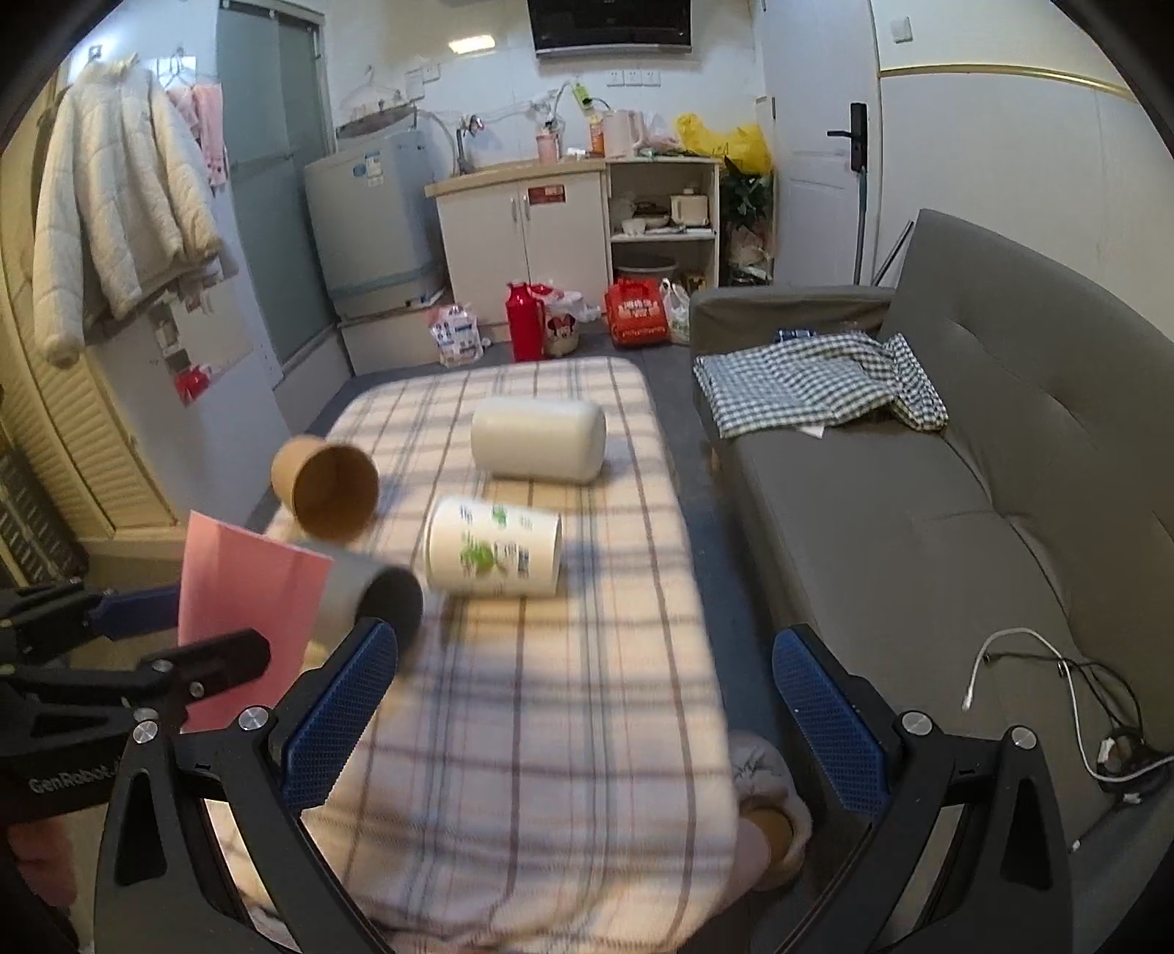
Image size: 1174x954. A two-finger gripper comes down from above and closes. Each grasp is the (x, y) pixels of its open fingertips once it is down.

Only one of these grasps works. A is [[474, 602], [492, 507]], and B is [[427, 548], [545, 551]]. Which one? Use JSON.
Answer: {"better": "A", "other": "slips"}

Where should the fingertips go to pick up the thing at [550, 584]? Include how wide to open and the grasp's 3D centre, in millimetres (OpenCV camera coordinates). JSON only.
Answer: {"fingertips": [[500, 609], [568, 521]], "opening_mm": 83, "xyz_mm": [-33, 44, 290]}

